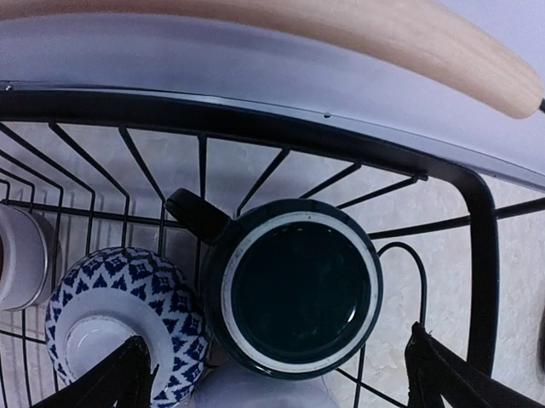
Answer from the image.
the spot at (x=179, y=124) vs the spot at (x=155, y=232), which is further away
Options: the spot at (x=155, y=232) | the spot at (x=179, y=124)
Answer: the spot at (x=155, y=232)
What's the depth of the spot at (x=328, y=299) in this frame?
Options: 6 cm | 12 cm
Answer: 12 cm
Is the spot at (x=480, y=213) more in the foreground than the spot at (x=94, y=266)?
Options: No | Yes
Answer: Yes
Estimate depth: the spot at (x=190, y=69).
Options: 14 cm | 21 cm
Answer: 21 cm
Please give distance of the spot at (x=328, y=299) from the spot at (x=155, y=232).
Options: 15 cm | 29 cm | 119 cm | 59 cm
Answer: 15 cm
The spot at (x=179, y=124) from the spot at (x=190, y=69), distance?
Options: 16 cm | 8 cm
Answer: 16 cm
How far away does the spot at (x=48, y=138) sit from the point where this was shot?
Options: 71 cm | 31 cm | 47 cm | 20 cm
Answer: 20 cm
